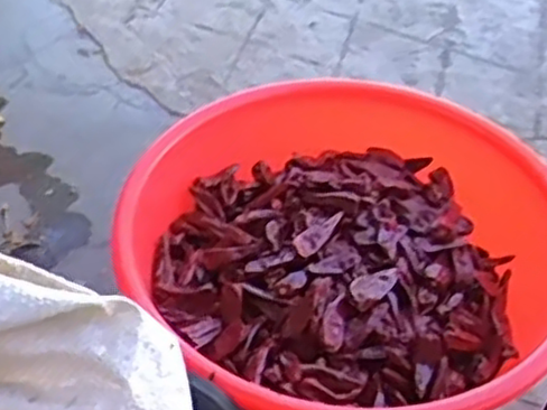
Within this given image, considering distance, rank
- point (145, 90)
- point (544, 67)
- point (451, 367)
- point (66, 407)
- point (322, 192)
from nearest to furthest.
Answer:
1. point (66, 407)
2. point (451, 367)
3. point (322, 192)
4. point (544, 67)
5. point (145, 90)

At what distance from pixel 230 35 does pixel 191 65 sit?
97mm

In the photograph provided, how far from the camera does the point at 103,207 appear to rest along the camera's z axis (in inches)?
49.67

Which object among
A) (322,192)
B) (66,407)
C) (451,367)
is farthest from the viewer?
(322,192)

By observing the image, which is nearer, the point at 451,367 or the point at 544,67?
the point at 451,367

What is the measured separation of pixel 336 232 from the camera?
103.8 centimetres

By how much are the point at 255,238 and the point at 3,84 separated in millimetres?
655

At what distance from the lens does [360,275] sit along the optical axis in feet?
3.26

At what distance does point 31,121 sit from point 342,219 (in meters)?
0.62

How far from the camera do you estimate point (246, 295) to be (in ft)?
3.28

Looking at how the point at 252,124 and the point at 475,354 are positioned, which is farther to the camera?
the point at 252,124

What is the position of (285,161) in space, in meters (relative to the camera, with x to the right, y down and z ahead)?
(0.017, -0.063, 1.164)

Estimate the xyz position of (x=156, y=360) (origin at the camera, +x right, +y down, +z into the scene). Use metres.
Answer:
(-0.058, 0.077, 0.389)

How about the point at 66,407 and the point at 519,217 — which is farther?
the point at 519,217

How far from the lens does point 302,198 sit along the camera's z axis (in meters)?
1.08

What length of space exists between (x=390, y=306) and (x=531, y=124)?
1.423ft

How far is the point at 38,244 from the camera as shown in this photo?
1252mm

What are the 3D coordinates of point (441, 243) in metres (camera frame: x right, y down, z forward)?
(0.213, 0.050, 1.024)

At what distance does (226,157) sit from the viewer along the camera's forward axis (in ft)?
3.91

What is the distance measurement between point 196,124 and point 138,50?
36.3cm

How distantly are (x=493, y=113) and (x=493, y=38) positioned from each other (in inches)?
4.75

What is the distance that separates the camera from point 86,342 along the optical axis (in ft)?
1.26

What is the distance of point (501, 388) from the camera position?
83.3 cm
